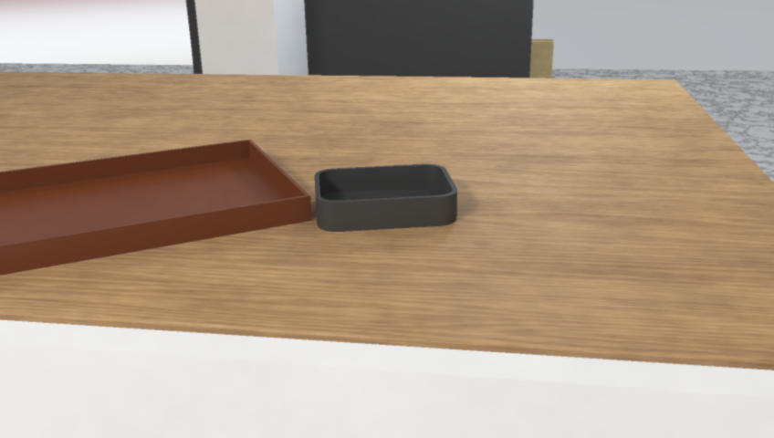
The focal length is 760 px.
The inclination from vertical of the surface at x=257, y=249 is 90°.
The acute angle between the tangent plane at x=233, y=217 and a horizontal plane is 90°.
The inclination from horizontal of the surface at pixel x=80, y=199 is 0°.
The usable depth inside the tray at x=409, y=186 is 3 centimetres.
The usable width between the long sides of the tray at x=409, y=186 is 11 centimetres.
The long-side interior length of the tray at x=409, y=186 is 14 centimetres.
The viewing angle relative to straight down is 68°.
